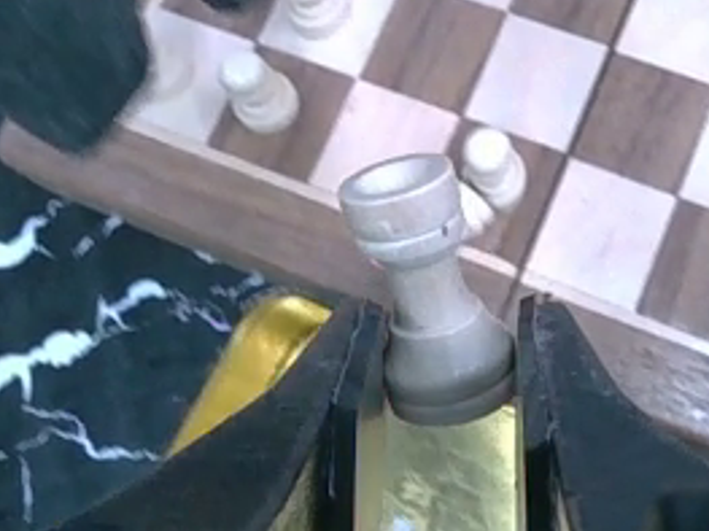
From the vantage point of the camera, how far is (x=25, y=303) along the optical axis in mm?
337

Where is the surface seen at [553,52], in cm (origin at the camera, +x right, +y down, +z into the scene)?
(5.2, -5.5, 29.4)

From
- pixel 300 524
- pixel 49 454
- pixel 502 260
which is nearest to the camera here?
pixel 300 524

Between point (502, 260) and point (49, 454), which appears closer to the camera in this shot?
point (502, 260)

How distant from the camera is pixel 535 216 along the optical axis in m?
0.286

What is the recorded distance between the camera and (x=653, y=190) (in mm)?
281

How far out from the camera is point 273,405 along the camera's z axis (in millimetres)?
106

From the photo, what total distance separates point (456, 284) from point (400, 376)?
13mm

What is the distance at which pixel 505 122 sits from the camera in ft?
0.962

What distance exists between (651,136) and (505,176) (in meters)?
0.039

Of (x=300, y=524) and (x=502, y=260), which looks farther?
(x=502, y=260)

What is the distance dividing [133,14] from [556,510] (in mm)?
61

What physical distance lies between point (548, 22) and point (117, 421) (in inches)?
6.11

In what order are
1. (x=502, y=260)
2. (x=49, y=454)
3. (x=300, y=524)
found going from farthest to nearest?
(x=49, y=454) → (x=502, y=260) → (x=300, y=524)

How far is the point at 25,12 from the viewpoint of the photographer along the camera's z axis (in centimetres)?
10.9

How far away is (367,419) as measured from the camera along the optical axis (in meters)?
0.115

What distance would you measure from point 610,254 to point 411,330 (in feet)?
0.496

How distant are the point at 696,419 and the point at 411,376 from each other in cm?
14.9

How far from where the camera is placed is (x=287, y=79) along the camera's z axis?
12.15 inches

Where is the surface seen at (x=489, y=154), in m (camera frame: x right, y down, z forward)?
(0.032, -0.026, 0.270)

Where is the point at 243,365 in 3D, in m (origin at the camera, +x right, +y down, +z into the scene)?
(-0.023, 0.022, 0.267)

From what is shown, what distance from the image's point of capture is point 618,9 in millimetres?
293
